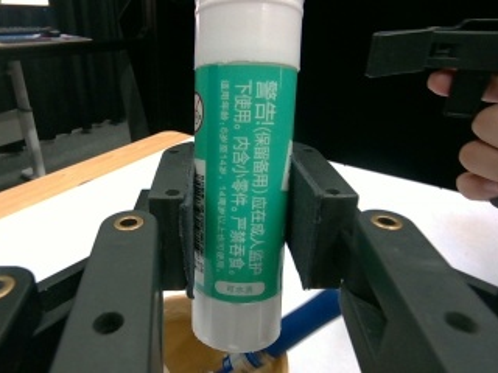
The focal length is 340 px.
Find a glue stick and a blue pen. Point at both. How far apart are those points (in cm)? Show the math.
Glue stick: pixel (241, 167), depth ≈ 8.7 cm
Blue pen: pixel (304, 320), depth ≈ 12.8 cm
Difference in the image plane ≈ 6.2 cm
Depth difference = 12.8 - 8.7 = 4.1 cm
Straight-line distance = sqrt(difference in the image plane^2 + depth difference^2) = sqrt(6.2^2 + 4.1^2) = 7.4 cm
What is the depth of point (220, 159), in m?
0.088
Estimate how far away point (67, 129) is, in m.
2.323
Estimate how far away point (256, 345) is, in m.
0.102
